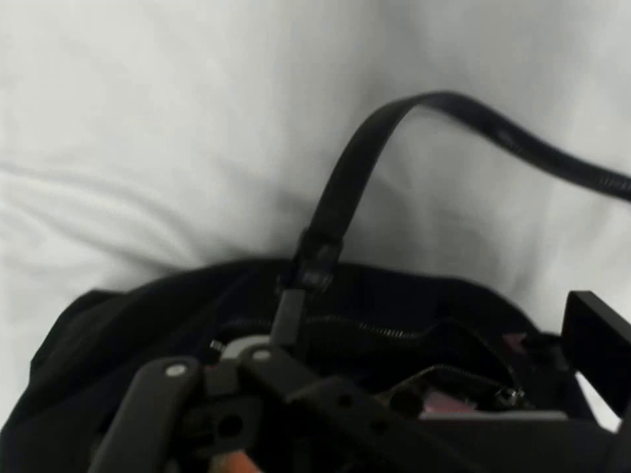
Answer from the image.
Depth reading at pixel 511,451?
Approximately 85mm.

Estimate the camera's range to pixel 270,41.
Approximately 271mm.

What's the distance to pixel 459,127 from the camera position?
Approximately 282mm.

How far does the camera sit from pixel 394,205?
Approximately 295mm.

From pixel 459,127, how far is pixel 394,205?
Approximately 60mm.

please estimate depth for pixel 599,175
Approximately 287mm.

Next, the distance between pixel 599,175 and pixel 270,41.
Approximately 212mm.

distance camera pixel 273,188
Approximately 292mm.

